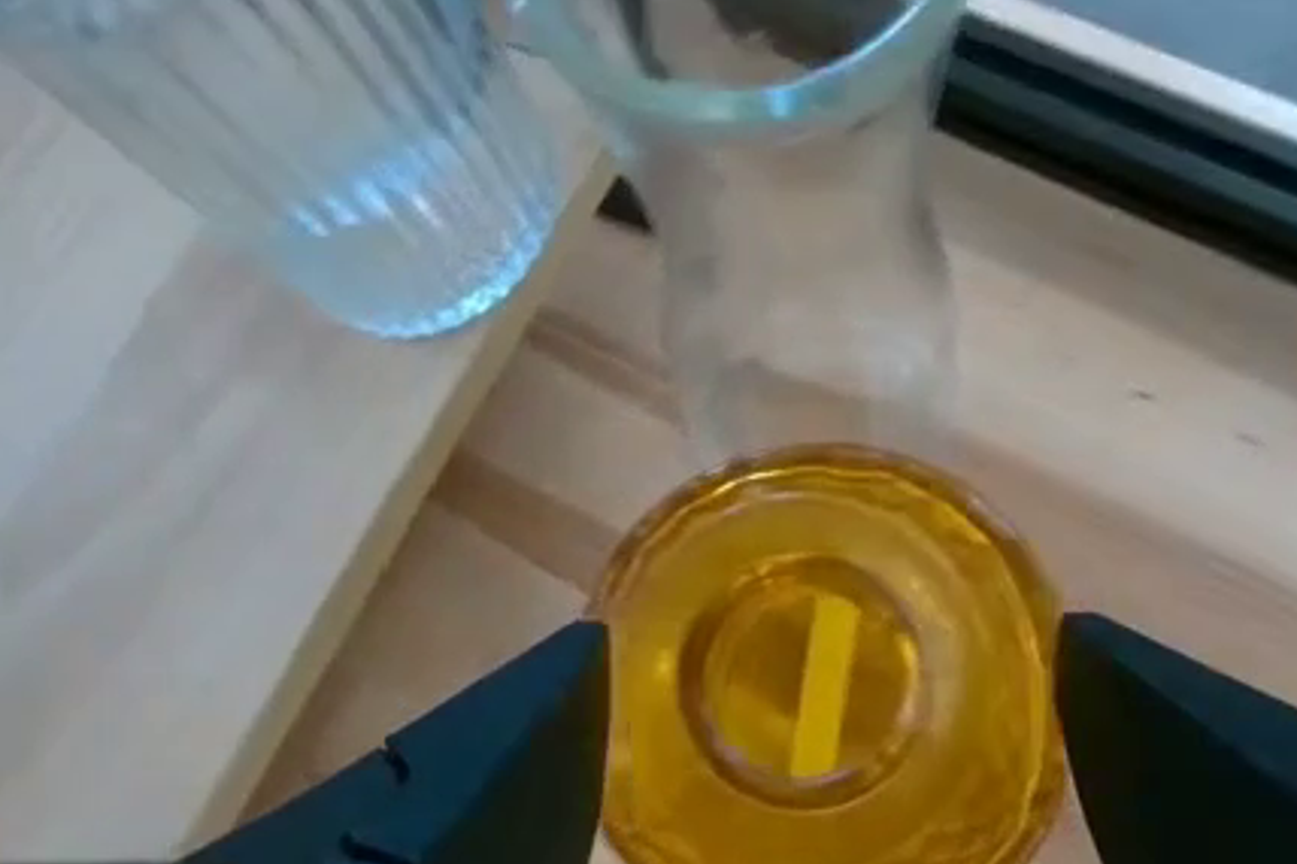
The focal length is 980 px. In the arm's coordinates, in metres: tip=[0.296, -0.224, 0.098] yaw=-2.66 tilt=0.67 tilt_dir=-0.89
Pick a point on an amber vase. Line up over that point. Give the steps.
Amber vase: pixel (834, 853)
Going straight down, the gripper lands at: (838, 658)
Gap right in the image: about -0.002 m
Gap up in the image: about -0.021 m
Image right, in the arm's axes = (cos(yaw), sin(yaw)) = (cos(-2.66), sin(-2.66)) = (-0.886, -0.463)
Image up, in the arm's axes = (-sin(yaw), cos(yaw)) = (0.463, -0.886)
Move = gap right * image right + gap up * image up = -0.002 * (-0.886, -0.463) + (-0.021) * (0.463, -0.886) = (-0.008, 0.020) m
New position = tip + move = (0.296, -0.224) + (-0.008, 0.020) = (0.288, -0.204) m
Length of the move = sqrt((-0.008)^2 + 0.020^2) = 0.022 m
Lined up before moving (within 0.02 m)? 0.022 >= 0.02, so no
